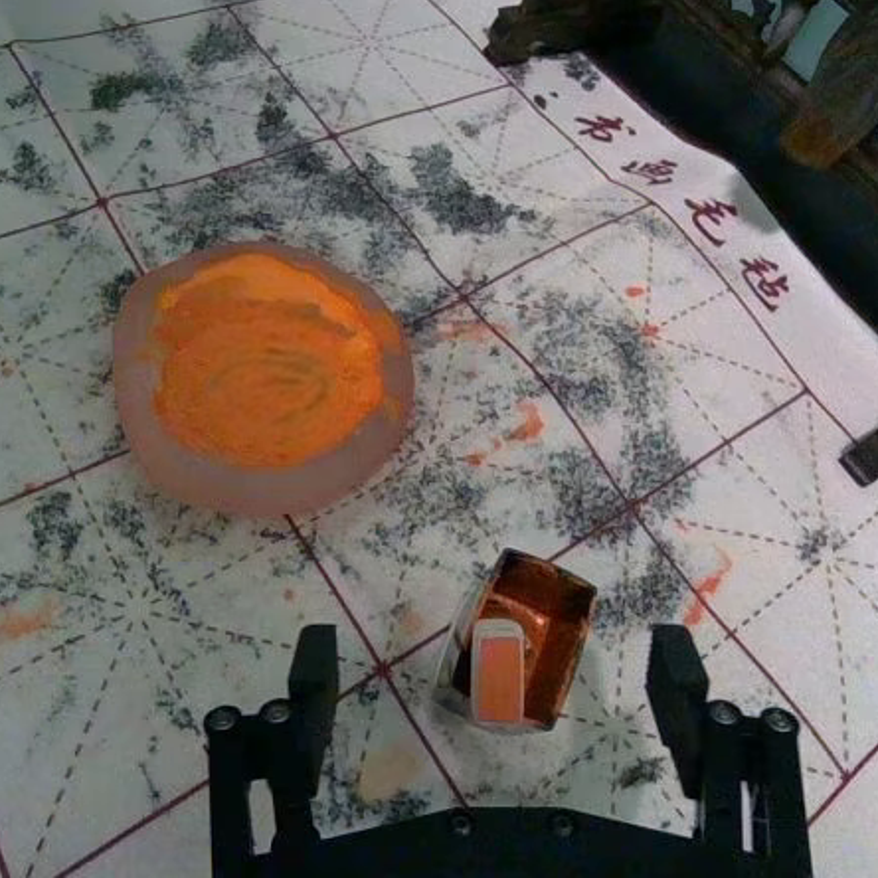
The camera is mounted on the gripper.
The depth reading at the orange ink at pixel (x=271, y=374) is 9.8 inches.
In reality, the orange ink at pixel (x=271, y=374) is 2.9 inches wide.
